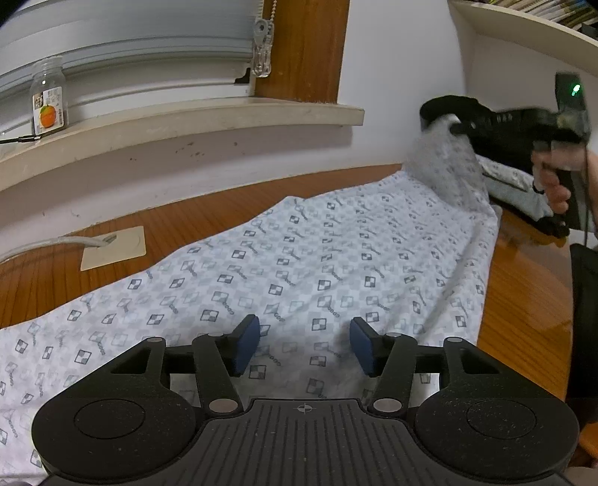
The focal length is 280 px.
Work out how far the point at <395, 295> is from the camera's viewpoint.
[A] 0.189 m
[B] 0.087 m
A
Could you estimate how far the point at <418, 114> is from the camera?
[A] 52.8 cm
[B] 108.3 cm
A
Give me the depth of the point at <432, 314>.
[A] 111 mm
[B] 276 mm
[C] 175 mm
C
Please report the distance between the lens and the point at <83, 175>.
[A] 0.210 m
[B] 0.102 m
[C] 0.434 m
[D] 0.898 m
A
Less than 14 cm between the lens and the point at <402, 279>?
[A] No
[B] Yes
A
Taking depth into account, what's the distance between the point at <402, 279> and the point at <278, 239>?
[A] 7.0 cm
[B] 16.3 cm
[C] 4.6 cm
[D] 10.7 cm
D
